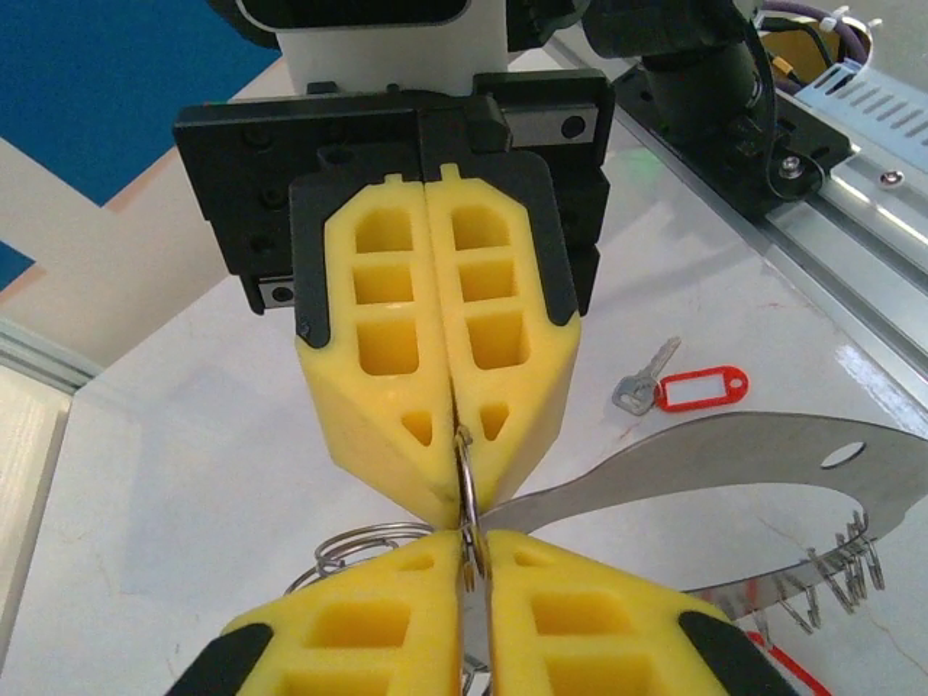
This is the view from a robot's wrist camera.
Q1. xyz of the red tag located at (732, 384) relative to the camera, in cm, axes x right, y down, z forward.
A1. [14.2, 2.0, 30.1]

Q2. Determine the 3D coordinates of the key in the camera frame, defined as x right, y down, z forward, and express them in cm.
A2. [9.7, 2.8, 32.8]

